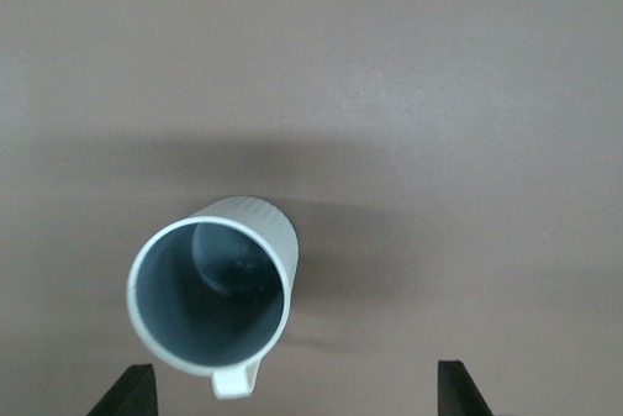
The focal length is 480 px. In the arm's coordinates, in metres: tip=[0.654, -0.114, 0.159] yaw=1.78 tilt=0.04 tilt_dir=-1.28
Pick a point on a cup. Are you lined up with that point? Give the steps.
Cup: at (216, 294)
Spot straight below the gripper: (319, 255)
Gap right in the image ≈ -0.071 m
Gap up in the image ≈ -0.025 m
Image right, in the arm's axes = (cos(yaw), sin(yaw)) = (cos(1.78), sin(1.78)) = (-0.208, 0.978)
Image up, in the arm's axes = (-sin(yaw), cos(yaw)) = (-0.978, -0.208)
Move = gap right × image right + gap up × image up = -0.071 × (-0.208, 0.978) + (-0.025) × (-0.978, -0.208) = (0.039, -0.064) m
Goal = tip + move = (0.654, -0.114) + (0.039, -0.064) = (0.693, -0.178) m
Length of the move = √(0.039² + (-0.064)²) = 0.075 m
Lined up (within 0.02 m)? 0.075 ≥ 0.02, so no
